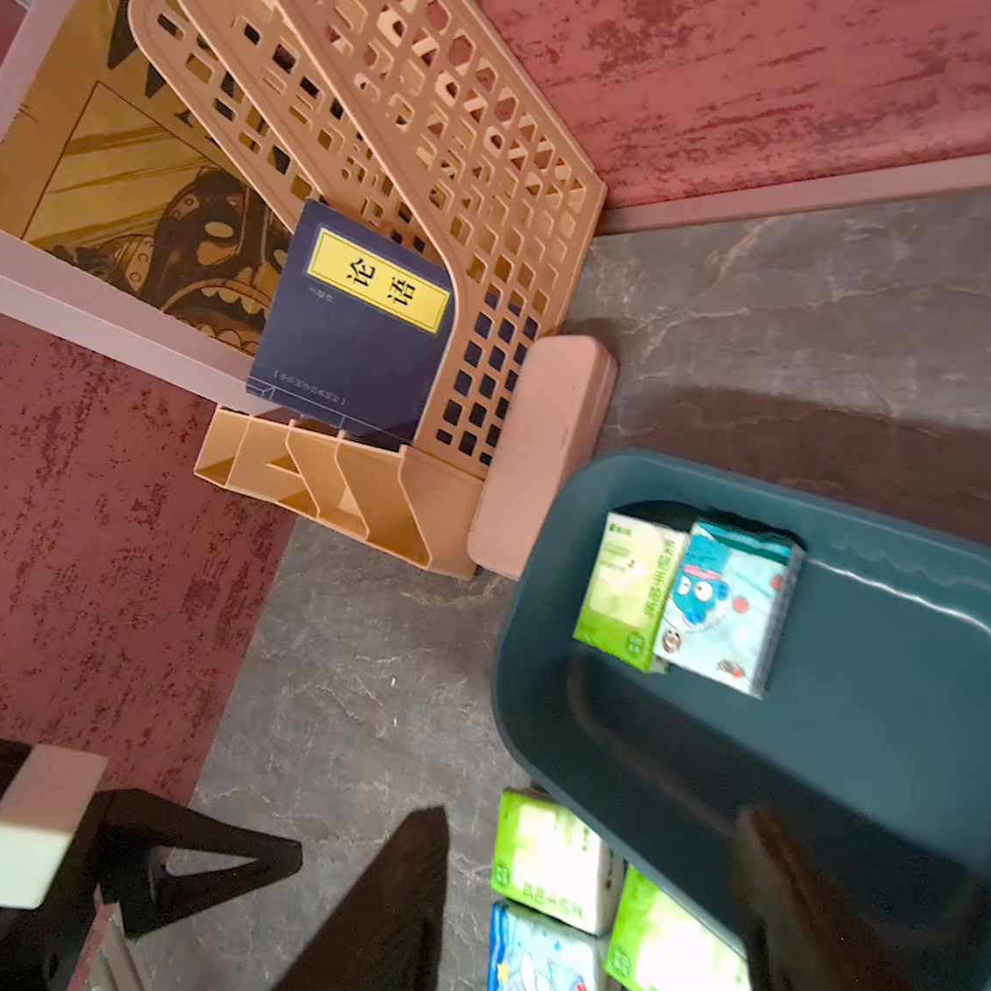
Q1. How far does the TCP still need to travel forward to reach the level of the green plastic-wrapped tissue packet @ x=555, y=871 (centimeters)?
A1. 13.6

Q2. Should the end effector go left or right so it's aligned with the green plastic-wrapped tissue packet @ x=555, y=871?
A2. left

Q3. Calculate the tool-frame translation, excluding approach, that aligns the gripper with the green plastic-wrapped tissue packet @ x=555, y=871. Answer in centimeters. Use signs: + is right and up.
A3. [-1.6, -21.1]

